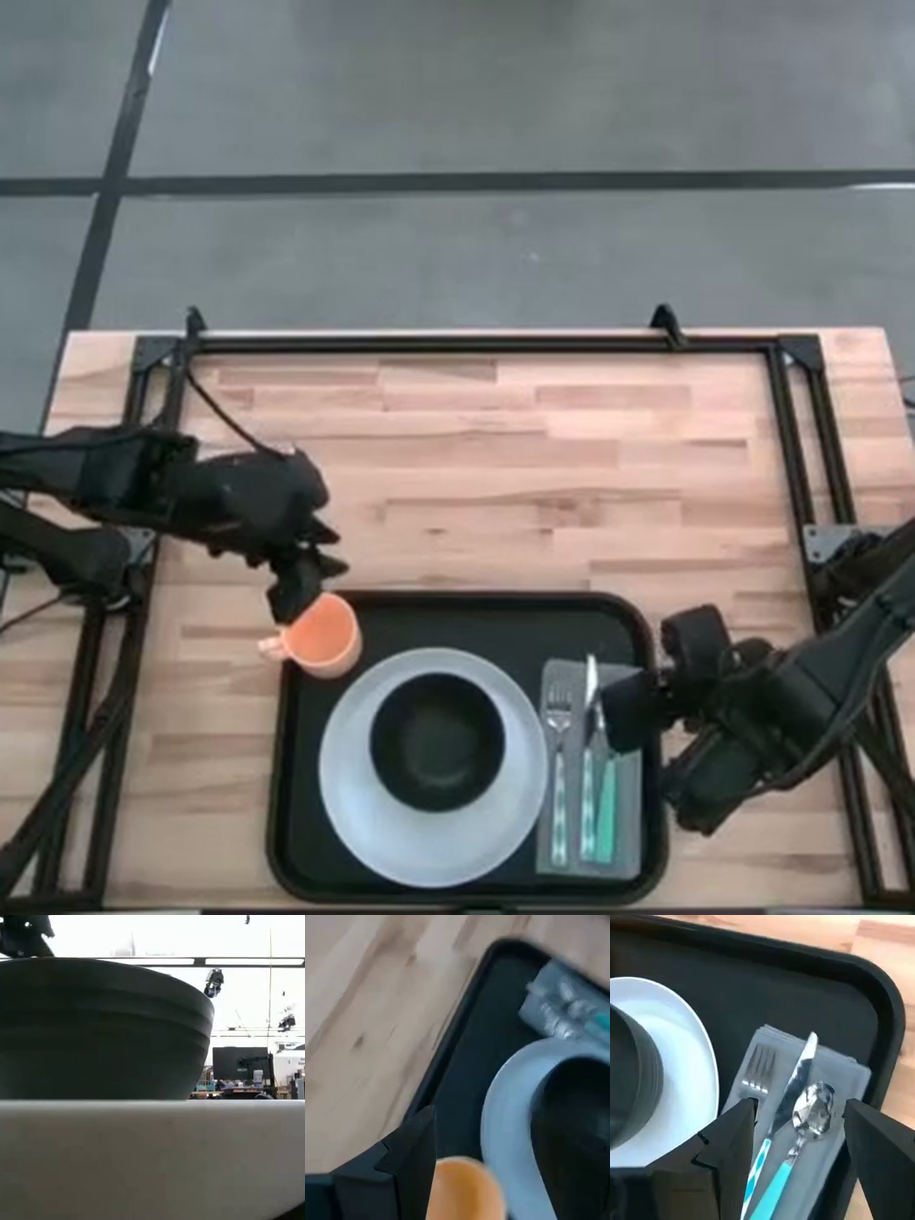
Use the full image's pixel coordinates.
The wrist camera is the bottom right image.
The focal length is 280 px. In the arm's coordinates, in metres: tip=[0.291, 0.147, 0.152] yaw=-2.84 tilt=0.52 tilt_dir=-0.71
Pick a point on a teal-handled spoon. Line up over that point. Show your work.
Teal-handled spoon: at (807, 1106)
Going straight down, the gripper lands at: (841, 1099)
Offset right in the image: about -0.029 m
Offset up in the image: about -0.005 m
Image right, in the arm's axes = (cos(yaw), sin(yaw)) = (cos(-2.84), sin(-2.84)) = (-0.955, -0.297)
Image up, in the arm's axes = (-sin(yaw), cos(yaw)) = (0.297, -0.955)
Move = offset right * image right + offset up * image up = -0.029 * (-0.955, -0.297) + (-0.005) * (0.297, -0.955) = (0.026, 0.013) m
New position = tip + move = (0.291, 0.147) + (0.026, 0.013) = (0.317, 0.160) m
Length of the move = sqrt(0.026^2 + 0.013^2) = 0.029 m
Lined up already (within 0.02 m)? 0.029 >= 0.02, so no
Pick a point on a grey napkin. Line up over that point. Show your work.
Grey napkin: at (848, 1076)
Going straight down, the gripper lands at: (841, 1099)
Offset right in the image: about 0.008 m
Offset up in the image: about 0.022 m
Image right, in the arm's axes = (cos(yaw), sin(yaw)) = (cos(-2.84), sin(-2.84)) = (-0.955, -0.297)
Image up, in the arm's axes = (-sin(yaw), cos(yaw)) = (0.297, -0.955)
Move = offset right * image right + offset up * image up = 0.008 * (-0.955, -0.297) + 0.022 * (0.297, -0.955) = (-0.001, -0.023) m
New position = tip + move = (0.291, 0.147) + (-0.001, -0.023) = (0.290, 0.124) m
Length of the move = sqrt((-0.001)^2 + (-0.023)^2) = 0.023 m
Lined up already (within 0.02 m)? 0.023 >= 0.02, so no
